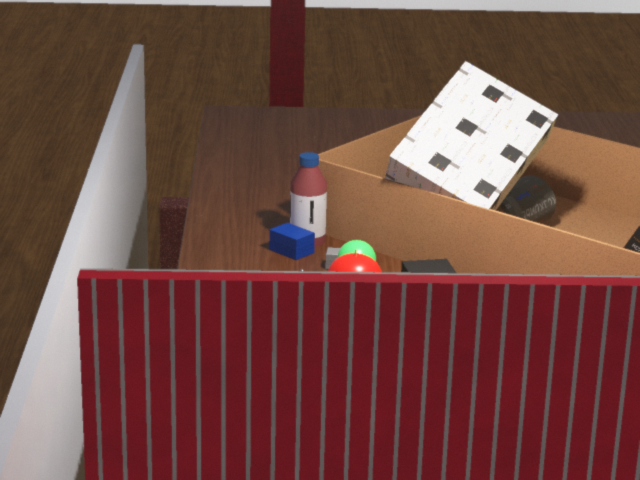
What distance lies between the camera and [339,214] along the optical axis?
91.72 inches

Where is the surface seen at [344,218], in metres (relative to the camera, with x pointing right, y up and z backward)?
(0.038, 0.033, -2.325)

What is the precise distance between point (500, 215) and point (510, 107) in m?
0.215

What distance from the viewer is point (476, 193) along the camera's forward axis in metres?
2.183

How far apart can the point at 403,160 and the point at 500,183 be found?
5.72 inches

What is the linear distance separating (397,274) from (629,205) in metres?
1.330

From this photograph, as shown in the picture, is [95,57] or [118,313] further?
[95,57]

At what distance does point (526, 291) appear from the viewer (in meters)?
1.194

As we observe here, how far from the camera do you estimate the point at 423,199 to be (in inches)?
87.19

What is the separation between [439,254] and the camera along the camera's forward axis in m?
2.225

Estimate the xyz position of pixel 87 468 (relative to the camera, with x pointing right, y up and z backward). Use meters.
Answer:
(-0.193, -0.189, -1.246)

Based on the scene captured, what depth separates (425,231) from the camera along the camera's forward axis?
2229 mm

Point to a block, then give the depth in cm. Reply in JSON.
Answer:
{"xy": [291, 241], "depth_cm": 225.8}

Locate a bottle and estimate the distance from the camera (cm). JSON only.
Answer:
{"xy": [309, 197], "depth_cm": 228.1}

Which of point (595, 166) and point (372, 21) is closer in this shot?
point (595, 166)

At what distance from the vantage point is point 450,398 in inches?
48.37

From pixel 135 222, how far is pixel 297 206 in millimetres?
611

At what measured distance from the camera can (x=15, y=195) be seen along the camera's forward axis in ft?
14.611

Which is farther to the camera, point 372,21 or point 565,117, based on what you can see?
point 372,21
